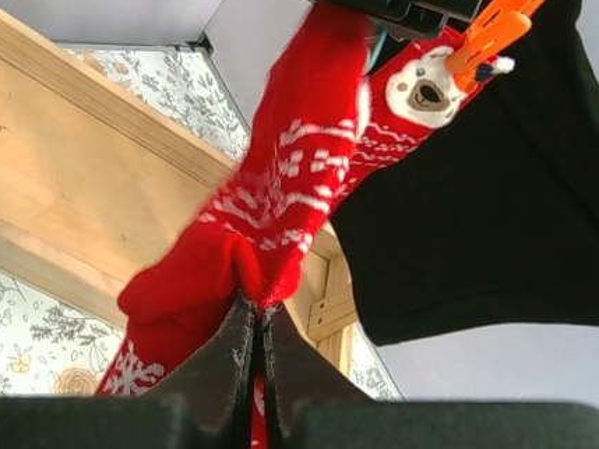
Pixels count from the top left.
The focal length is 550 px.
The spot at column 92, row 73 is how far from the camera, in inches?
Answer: Roughly 22.8 inches from the viewpoint.
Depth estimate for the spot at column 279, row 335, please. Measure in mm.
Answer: 110 millimeters.
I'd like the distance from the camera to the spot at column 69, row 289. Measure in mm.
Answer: That's 474 millimeters.
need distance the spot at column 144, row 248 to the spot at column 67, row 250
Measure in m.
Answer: It comes to 0.082 meters.
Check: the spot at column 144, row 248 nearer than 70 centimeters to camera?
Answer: yep
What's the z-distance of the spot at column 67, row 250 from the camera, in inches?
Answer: About 20.1 inches.
